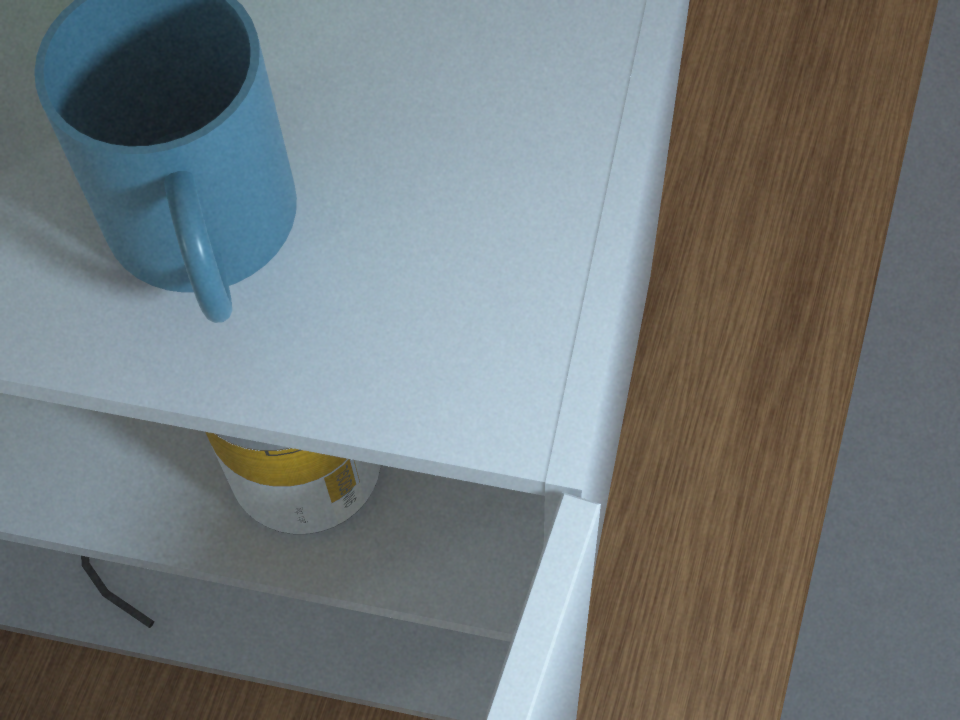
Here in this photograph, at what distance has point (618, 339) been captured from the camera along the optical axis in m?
0.64

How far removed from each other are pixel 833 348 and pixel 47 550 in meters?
0.51

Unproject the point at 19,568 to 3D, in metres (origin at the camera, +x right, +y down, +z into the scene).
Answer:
(-0.280, 0.127, 0.945)

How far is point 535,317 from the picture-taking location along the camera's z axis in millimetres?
571

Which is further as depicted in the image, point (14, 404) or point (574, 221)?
point (14, 404)

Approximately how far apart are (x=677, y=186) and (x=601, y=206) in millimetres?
488

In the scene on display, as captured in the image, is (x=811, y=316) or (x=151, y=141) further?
(x=811, y=316)

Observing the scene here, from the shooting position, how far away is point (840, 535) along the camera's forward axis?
161.4 cm

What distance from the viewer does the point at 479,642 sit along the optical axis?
3.005 ft

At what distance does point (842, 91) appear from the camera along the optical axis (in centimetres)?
109.9

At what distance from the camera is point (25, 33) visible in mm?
636

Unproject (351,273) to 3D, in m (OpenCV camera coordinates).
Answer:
(-0.048, -0.032, 0.582)

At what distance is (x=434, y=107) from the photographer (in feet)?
2.02

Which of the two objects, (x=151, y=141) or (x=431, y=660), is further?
(x=431, y=660)

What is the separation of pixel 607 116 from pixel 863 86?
21.54 inches

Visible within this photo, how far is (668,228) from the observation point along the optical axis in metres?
1.05

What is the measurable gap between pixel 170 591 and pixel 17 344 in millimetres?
391

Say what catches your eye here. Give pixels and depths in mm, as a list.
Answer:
- mug [164, 98]: 588 mm
